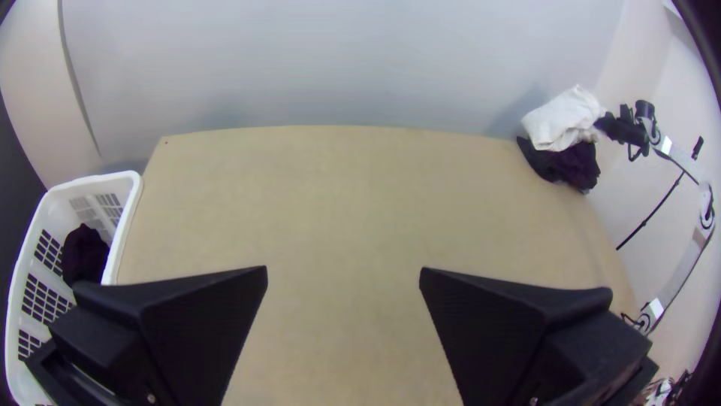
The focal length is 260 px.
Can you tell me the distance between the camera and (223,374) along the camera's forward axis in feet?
0.219

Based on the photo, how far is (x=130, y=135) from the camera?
57.1 cm

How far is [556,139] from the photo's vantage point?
52.4cm

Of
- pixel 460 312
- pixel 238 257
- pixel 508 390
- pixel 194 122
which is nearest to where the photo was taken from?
pixel 508 390

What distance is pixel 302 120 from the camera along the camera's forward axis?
0.675 meters

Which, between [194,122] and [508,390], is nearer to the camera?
[508,390]

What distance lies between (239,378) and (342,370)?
0.120 m

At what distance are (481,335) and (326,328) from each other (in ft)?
0.857

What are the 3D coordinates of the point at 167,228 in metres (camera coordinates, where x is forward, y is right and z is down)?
(0.341, -0.276, 0.033)

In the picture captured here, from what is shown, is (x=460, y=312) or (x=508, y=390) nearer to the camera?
(x=508, y=390)

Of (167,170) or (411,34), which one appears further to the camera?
(411,34)

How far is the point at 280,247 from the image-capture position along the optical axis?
1.160 feet

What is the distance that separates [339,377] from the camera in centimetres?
25.4

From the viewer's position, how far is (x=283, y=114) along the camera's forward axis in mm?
649

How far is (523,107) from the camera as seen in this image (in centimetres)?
70.9

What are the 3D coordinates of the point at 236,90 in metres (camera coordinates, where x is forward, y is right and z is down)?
(0.567, -0.267, -0.296)

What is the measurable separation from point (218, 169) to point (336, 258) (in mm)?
271

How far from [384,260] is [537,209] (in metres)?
0.422

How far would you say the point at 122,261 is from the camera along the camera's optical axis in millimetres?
289

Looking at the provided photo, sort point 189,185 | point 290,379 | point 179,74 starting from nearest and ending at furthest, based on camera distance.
point 290,379 → point 189,185 → point 179,74

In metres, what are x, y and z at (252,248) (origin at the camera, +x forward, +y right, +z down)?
(0.346, -0.125, 0.057)

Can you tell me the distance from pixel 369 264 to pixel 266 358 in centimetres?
18.7

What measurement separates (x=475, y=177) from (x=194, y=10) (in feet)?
2.422
